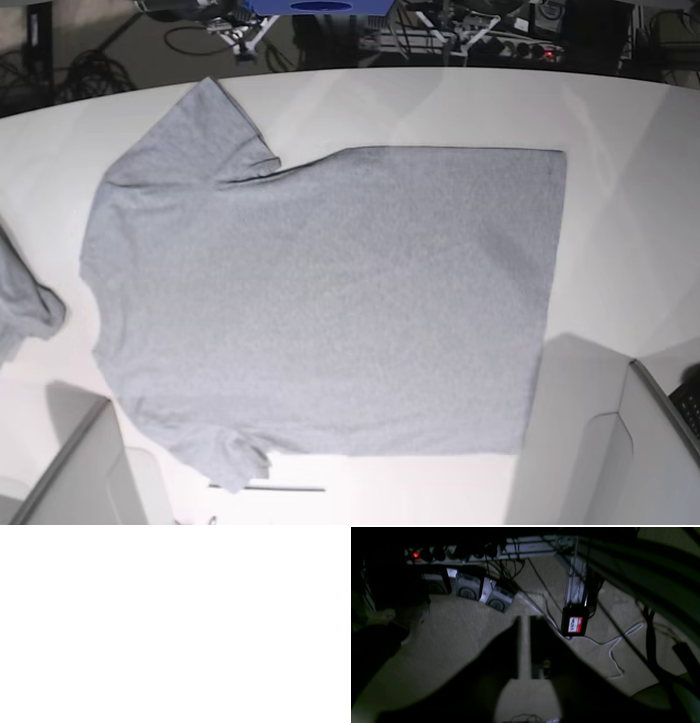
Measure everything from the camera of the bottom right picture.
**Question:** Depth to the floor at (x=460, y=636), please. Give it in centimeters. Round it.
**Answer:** In camera coordinates, the floor at (x=460, y=636) has a depth of 68 centimeters.

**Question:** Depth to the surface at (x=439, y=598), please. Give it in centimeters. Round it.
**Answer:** In camera coordinates, the surface at (x=439, y=598) has a depth of 58 centimeters.

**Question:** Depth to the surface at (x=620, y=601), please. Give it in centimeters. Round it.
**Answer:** In camera coordinates, the surface at (x=620, y=601) has a depth of 65 centimeters.

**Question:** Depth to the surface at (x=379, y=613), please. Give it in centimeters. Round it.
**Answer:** In camera coordinates, the surface at (x=379, y=613) has a depth of 54 centimeters.

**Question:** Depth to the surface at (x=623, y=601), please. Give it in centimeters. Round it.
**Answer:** In camera coordinates, the surface at (x=623, y=601) has a depth of 65 centimeters.

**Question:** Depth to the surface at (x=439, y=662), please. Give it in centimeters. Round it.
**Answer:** In camera coordinates, the surface at (x=439, y=662) has a depth of 77 centimeters.

